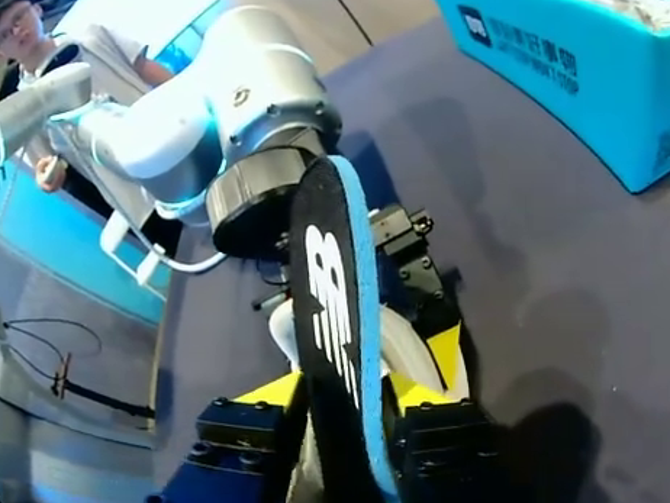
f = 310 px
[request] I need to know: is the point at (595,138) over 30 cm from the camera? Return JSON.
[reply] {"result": false}
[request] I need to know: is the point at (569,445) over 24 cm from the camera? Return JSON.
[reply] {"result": false}
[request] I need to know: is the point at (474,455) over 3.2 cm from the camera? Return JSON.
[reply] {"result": true}
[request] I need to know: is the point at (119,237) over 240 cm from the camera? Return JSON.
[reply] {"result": false}
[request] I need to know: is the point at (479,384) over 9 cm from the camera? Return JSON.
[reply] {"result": true}
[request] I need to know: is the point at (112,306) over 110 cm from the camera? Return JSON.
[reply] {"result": true}
